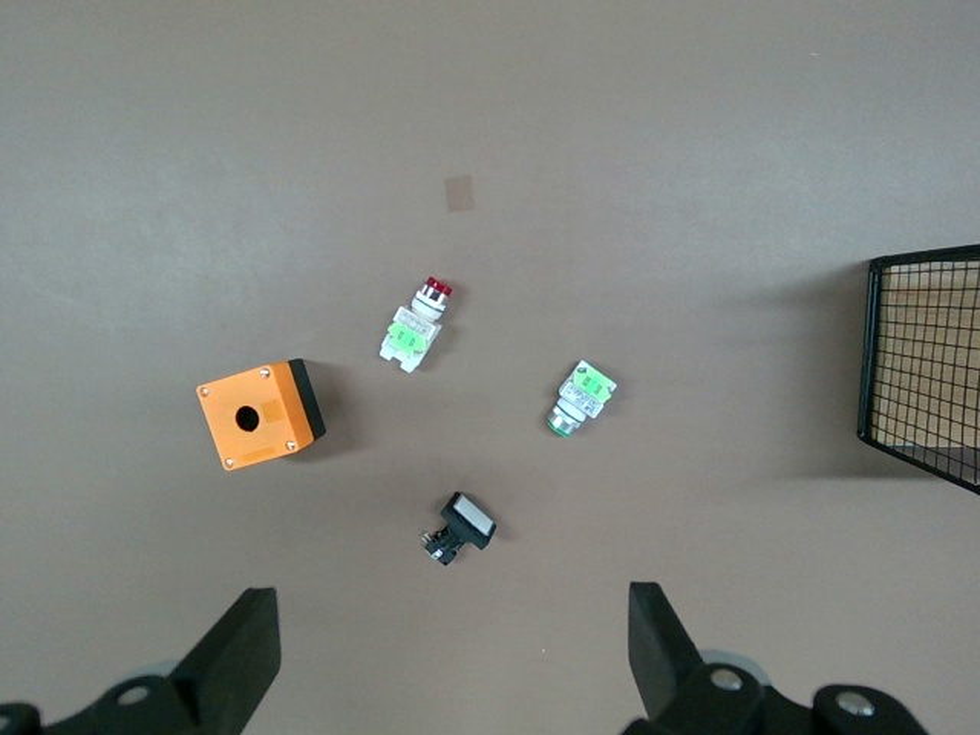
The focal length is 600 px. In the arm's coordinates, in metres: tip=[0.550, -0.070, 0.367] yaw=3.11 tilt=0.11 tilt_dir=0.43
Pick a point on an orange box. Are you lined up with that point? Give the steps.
Orange box: pixel (264, 417)
Where the gripper would land: (527, 384)
Error right in the image ≈ -0.217 m
Error up in the image ≈ -0.018 m
Image right, in the arm's axes = (cos(yaw), sin(yaw)) = (cos(3.11), sin(3.11)) = (-1.000, 0.032)
Image up, in the arm's axes = (-sin(yaw), cos(yaw)) = (-0.032, -1.000)
Move = error right * image right + error up * image up = -0.217 * (-1.000, 0.032) + (-0.018) * (-0.032, -1.000) = (0.218, 0.011) m
New position = tip + move = (0.550, -0.070) + (0.218, 0.011) = (0.768, -0.059) m
Distance to move = sqrt(0.218^2 + 0.011^2) = 0.218 m
Lined up (within 0.02 m)? 0.218 >= 0.02, so no
